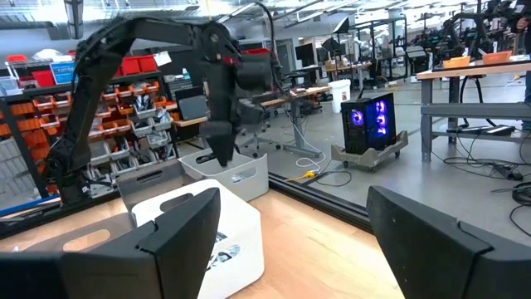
Q1. Estimate depth: the white bin @ (340,85).
A1. Its depth is about 3.95 m.

Q2. Estimate depth: the computer tower @ (367,113).
A2. Its depth is about 2.47 m.

Q3. need width of the computer tower @ (367,113)
A3. That'd be about 0.52 m.

Q4. In the actual world, the computer tower @ (367,113) is how far from the white bin @ (340,85)?
A4. 1.60 m

